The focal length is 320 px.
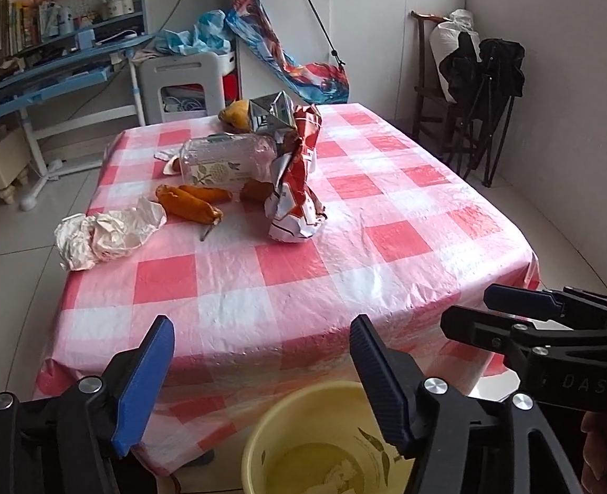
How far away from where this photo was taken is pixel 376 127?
21.40 inches

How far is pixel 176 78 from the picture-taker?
1082 millimetres

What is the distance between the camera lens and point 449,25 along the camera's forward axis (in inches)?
44.24

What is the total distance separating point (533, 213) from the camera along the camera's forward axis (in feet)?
3.84

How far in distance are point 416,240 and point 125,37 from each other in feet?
4.42

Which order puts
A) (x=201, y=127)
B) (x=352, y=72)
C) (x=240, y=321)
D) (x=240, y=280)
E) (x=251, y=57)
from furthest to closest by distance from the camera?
(x=352, y=72)
(x=251, y=57)
(x=201, y=127)
(x=240, y=280)
(x=240, y=321)

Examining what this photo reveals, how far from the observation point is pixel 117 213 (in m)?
0.30

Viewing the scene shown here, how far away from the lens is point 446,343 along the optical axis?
378mm

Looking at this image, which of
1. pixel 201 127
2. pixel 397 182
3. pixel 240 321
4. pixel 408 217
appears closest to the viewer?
pixel 240 321

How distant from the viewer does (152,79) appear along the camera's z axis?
3.524 ft

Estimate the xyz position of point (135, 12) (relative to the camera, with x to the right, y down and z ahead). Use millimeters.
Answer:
(-670, -995, 958)

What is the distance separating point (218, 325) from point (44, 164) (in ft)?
5.13

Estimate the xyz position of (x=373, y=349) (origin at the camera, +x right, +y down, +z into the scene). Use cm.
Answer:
(2.2, 3.2, 9.7)

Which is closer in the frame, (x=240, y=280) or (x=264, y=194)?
(x=240, y=280)

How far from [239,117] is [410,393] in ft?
1.63

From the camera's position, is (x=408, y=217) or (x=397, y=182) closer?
(x=408, y=217)

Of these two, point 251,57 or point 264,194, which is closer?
point 264,194

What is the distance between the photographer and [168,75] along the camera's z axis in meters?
1.07

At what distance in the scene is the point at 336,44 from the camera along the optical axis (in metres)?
1.21

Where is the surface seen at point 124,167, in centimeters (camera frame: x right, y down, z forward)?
(-25.8, -11.6, 40.9)

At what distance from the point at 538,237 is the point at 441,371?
3.281 feet

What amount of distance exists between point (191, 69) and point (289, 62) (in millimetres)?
397

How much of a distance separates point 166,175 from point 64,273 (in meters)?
0.70
